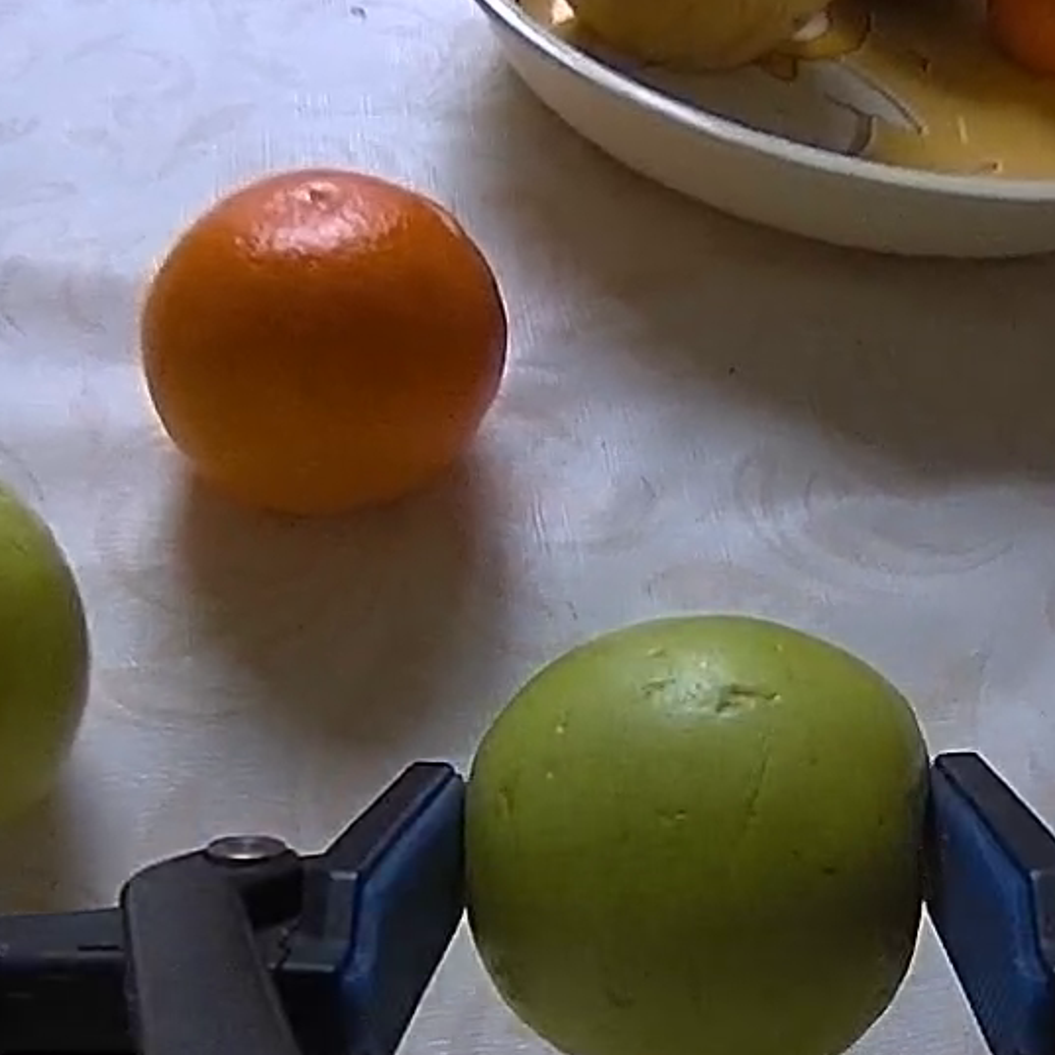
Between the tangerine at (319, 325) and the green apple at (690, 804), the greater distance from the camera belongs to the tangerine.
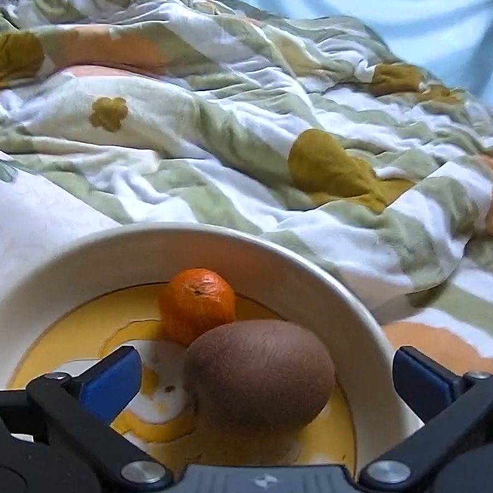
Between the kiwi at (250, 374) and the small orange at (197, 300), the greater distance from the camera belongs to the small orange.
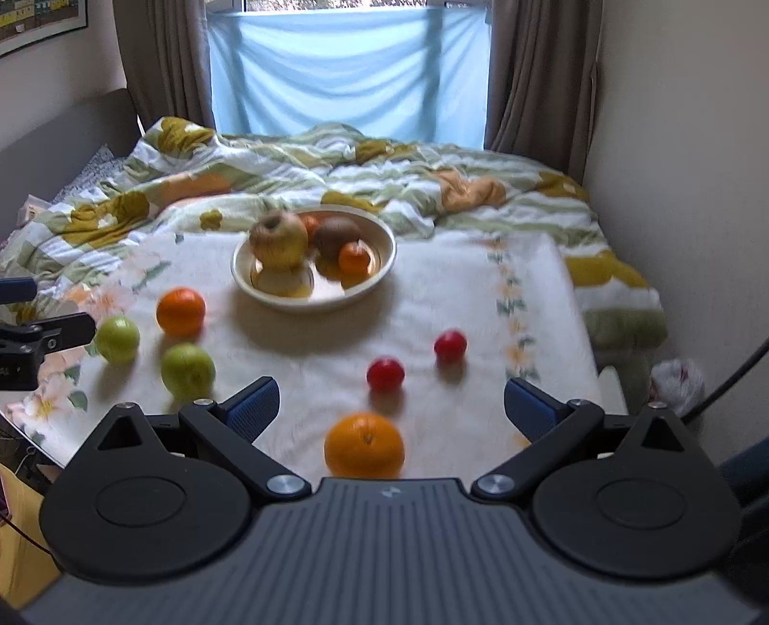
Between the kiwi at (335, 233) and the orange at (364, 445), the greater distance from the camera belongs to the kiwi.
